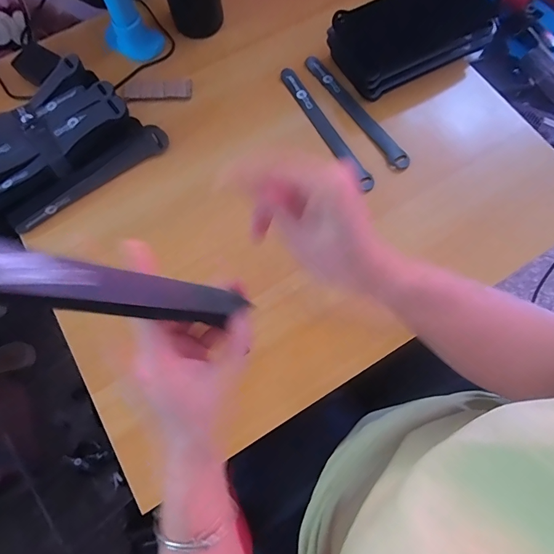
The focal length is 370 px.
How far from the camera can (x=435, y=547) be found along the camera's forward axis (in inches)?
7.34

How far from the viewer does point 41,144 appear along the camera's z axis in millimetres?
440

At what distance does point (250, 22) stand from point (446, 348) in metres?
0.537

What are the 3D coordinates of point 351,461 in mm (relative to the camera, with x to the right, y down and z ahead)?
(74, 184, 371)

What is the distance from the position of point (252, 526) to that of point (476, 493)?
285mm

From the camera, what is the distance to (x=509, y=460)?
198 millimetres

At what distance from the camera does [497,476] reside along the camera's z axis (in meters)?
0.197

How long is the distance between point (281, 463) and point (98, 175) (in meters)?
0.407

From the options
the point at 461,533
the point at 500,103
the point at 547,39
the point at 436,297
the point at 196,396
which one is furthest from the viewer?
the point at 547,39

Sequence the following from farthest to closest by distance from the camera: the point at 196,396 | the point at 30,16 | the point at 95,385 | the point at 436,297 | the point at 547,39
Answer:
1. the point at 547,39
2. the point at 30,16
3. the point at 95,385
4. the point at 436,297
5. the point at 196,396

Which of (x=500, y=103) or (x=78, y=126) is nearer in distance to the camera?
(x=78, y=126)

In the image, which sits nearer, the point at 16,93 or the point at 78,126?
the point at 78,126

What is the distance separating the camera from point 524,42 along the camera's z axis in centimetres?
63.7

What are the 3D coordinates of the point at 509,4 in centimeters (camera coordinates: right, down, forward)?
(41.4, -48.5, 66.3)

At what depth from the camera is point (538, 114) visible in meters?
0.553

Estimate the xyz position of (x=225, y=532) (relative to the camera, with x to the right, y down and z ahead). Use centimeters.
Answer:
(-3.5, 17.4, 25.4)

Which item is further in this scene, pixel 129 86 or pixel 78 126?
pixel 129 86

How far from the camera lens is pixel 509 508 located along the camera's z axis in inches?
7.40

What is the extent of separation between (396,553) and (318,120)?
17.41 inches

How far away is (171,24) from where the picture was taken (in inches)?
21.62

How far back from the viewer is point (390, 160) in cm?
45.5

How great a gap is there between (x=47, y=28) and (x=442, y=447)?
0.753m

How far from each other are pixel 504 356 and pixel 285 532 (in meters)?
0.286
